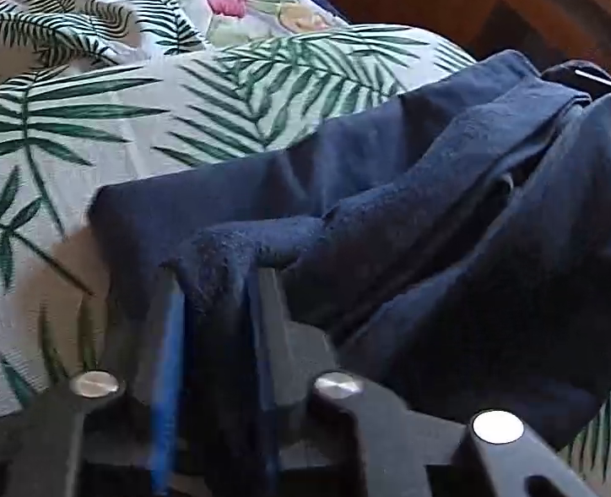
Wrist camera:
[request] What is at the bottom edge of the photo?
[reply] It is a dark gripper with two jaws and round metal pivots.
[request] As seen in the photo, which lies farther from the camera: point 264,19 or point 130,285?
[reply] Point 264,19
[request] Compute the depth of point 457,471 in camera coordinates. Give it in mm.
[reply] 72 mm
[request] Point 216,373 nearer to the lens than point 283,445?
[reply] No
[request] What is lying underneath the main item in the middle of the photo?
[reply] White fabric with green leaves
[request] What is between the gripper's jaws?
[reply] A fold of dark navy cloth is between the jaws.
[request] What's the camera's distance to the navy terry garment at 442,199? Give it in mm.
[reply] 145 mm
